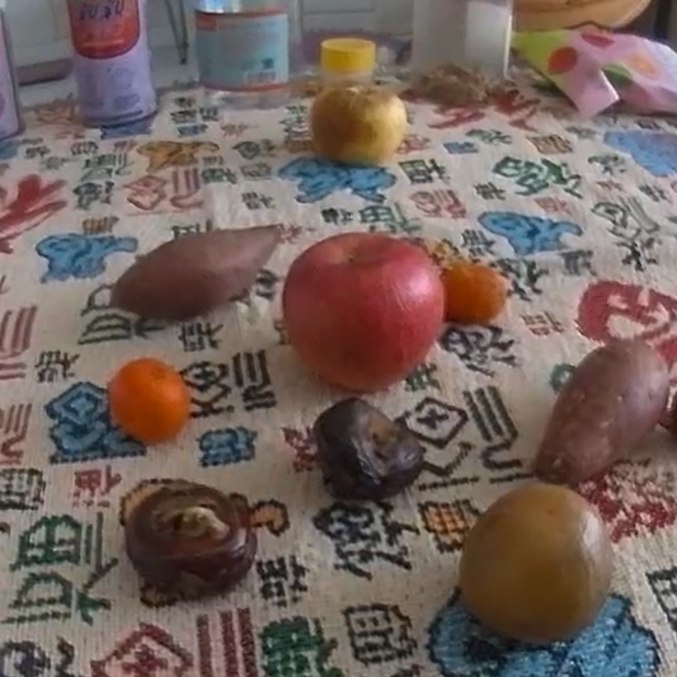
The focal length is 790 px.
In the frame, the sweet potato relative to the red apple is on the right.
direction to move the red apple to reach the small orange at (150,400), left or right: left
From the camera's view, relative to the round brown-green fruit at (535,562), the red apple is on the left.
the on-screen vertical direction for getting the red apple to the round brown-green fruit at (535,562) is down
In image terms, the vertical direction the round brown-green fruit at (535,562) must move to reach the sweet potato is up.
